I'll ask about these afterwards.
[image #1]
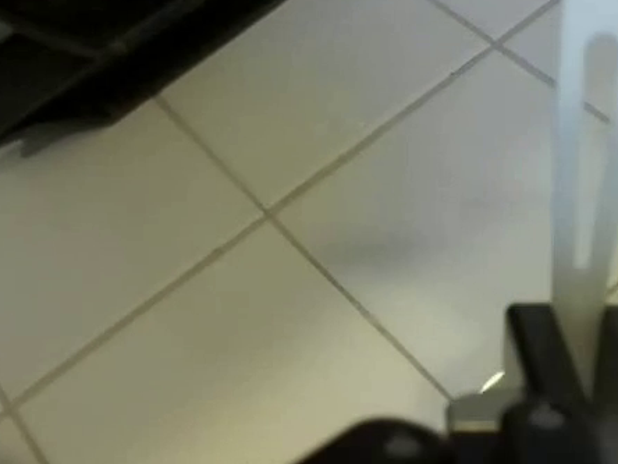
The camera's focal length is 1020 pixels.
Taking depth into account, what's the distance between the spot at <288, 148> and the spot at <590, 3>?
23.4 centimeters

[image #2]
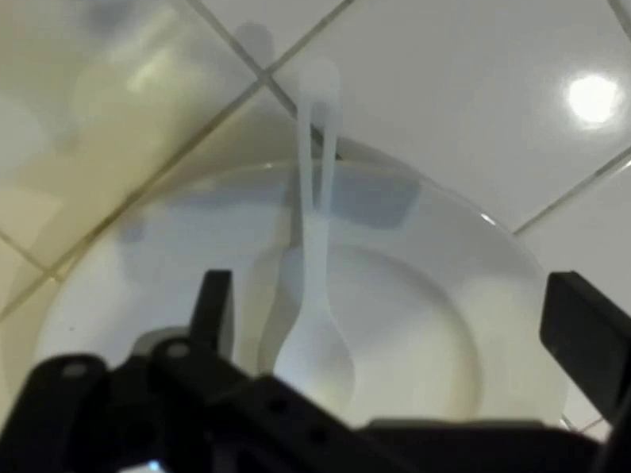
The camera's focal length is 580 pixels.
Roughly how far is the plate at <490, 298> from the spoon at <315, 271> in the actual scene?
7.1 centimeters

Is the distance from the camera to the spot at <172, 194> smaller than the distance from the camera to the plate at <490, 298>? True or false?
true

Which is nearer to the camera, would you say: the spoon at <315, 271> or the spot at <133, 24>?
the spot at <133, 24>

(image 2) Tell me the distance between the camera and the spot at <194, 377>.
10.5 centimeters

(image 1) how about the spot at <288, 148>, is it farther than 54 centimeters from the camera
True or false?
false

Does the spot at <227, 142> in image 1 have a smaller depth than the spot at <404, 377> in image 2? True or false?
false

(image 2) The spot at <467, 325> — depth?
23.8 centimeters

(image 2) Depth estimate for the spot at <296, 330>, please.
23.4 centimeters

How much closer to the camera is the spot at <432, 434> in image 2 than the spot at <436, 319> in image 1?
23.8 centimeters

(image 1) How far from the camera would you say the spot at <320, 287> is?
35.6 centimeters

